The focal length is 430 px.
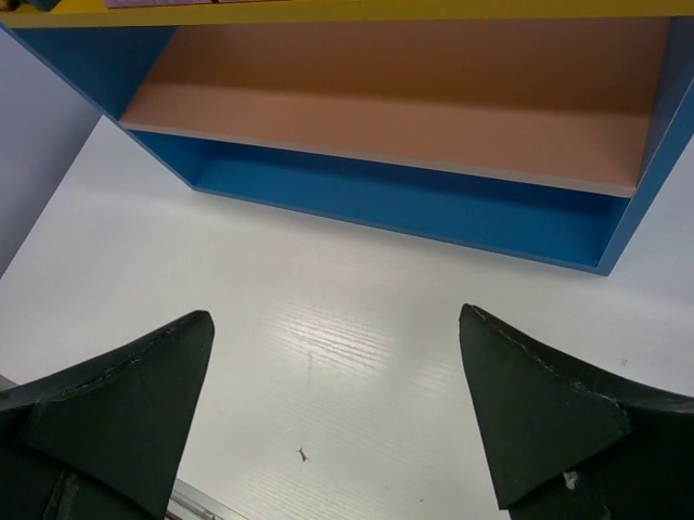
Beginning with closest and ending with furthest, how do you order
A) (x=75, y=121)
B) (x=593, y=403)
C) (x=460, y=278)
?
(x=593, y=403) < (x=460, y=278) < (x=75, y=121)

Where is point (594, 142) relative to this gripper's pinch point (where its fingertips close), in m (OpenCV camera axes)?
(0.168, -0.099, 0.132)

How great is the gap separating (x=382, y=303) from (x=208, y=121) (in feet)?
0.807

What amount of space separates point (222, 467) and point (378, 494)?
0.521 ft

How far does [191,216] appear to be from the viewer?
565mm

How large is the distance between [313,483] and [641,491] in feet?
1.226

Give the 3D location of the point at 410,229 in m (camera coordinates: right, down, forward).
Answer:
(0.065, -0.036, 0.450)

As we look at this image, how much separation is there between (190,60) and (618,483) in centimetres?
51.5

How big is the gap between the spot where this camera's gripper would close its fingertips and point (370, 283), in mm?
299

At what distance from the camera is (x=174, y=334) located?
0.387 feet

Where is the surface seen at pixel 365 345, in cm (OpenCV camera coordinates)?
(1.7, 8.1, 42.2)

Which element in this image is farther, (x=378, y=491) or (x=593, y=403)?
(x=378, y=491)

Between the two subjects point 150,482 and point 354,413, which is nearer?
point 150,482

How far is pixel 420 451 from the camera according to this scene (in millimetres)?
369

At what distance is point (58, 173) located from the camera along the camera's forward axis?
2.360 ft

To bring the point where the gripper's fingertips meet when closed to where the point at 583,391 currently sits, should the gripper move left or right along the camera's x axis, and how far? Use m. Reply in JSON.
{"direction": "right", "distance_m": 0.046}

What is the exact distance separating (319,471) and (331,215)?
26.5cm

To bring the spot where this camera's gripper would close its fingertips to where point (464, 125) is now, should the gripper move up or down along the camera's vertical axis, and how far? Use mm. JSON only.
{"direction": "up", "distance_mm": 122}

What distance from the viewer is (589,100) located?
294 millimetres

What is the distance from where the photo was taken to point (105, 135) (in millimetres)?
700

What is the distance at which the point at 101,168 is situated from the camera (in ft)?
2.192

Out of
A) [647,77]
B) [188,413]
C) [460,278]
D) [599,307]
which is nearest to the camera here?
[188,413]

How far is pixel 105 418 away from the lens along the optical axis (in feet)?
0.276

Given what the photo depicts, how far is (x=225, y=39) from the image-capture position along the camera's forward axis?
1.477 feet

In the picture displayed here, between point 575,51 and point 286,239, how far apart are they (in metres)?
0.332

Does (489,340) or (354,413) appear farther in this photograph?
(354,413)

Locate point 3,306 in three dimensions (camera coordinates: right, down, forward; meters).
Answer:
(-0.496, 0.062, 0.608)
